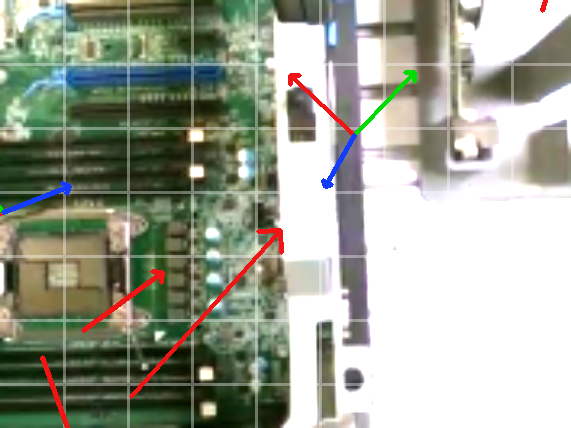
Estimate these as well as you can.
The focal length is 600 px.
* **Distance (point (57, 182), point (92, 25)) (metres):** 0.10
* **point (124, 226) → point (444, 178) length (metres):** 0.20
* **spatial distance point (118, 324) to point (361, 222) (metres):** 0.16
